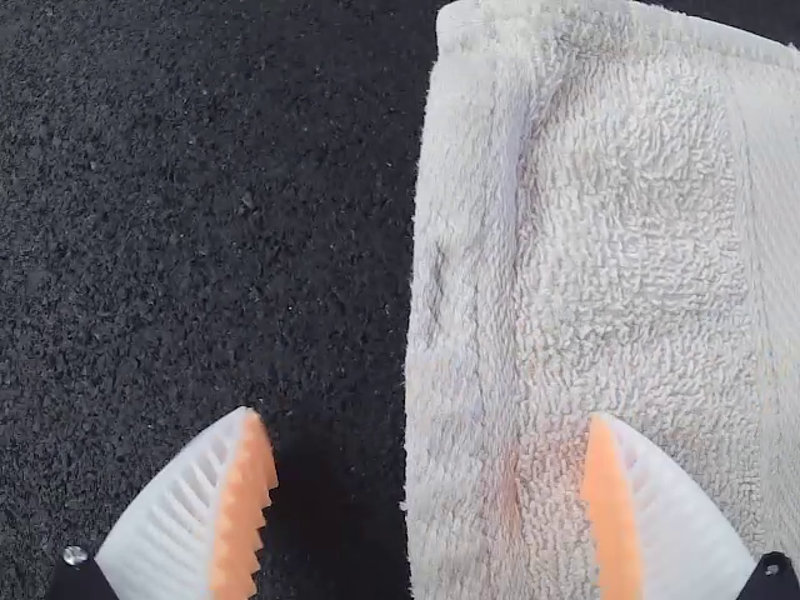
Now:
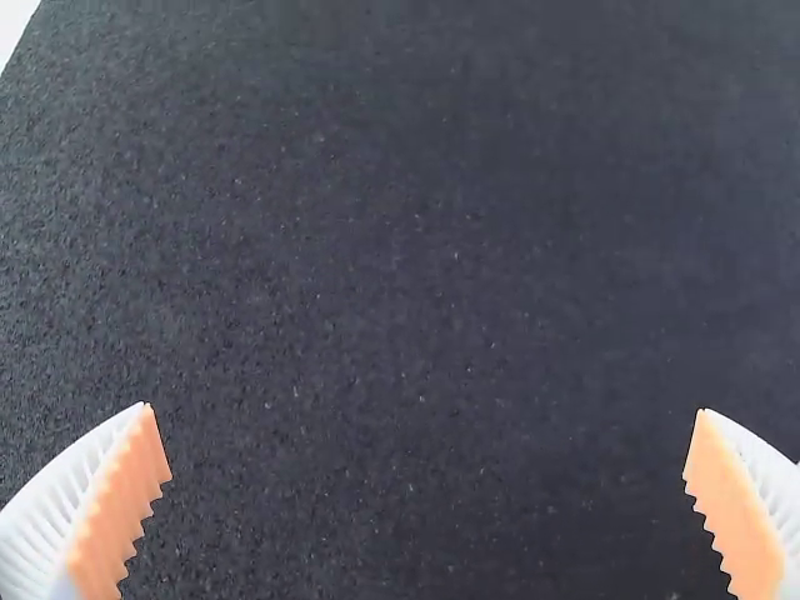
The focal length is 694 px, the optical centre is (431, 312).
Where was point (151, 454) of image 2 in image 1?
on the gripper
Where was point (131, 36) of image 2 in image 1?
out of view
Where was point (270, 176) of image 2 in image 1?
[150, 318]
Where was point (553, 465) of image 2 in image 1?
out of view
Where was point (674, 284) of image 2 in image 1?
out of view
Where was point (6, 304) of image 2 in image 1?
out of view
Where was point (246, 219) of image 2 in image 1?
[116, 434]
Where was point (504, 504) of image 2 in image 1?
out of view
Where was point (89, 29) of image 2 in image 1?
out of view
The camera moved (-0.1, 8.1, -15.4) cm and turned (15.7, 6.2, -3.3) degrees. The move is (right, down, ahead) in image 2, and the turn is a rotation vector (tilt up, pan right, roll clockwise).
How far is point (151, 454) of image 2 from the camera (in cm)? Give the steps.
In image 1: it moves with the camera, so can't triangulate
Depth ≈ 11.7 cm
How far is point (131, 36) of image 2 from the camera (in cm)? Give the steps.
In image 1: out of view, so can't triangulate
Depth ≈ 29.4 cm
